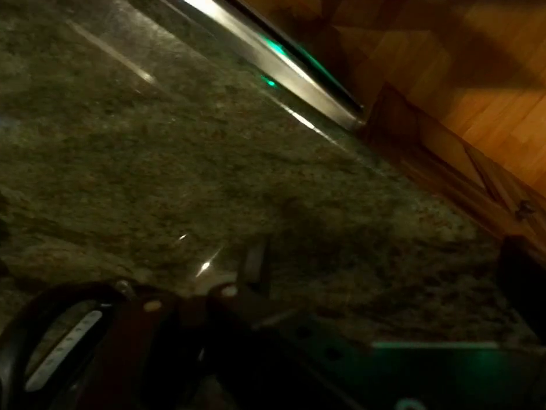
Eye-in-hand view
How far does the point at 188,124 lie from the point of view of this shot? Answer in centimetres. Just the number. 44.4
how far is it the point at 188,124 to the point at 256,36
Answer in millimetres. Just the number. 115
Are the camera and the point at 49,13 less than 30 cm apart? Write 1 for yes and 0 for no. 0
